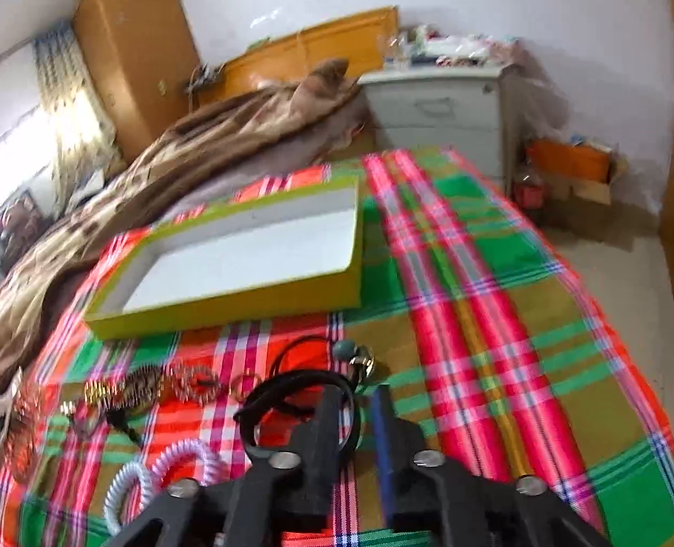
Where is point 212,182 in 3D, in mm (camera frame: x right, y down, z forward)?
(-271, -203, 666)

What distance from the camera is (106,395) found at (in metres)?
0.214

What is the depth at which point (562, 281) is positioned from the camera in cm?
18.7

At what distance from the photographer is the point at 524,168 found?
88.4 centimetres

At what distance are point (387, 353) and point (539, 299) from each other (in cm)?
10.5

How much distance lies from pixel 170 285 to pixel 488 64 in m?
0.929

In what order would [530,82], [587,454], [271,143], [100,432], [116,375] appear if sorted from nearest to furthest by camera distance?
1. [587,454]
2. [100,432]
3. [116,375]
4. [271,143]
5. [530,82]

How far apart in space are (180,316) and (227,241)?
0.132 m

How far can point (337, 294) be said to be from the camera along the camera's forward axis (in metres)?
0.215

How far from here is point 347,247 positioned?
0.919 ft

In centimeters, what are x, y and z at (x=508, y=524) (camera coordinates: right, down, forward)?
(4.0, 5.7, 5.2)

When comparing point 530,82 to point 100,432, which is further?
point 530,82

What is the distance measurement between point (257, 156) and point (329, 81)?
0.417 m

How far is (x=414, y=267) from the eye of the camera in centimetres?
23.7

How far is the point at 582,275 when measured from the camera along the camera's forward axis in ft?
2.656

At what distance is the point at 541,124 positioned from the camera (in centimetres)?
83.7

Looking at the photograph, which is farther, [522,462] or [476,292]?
[476,292]

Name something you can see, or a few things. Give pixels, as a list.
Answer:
- black band [291,388]
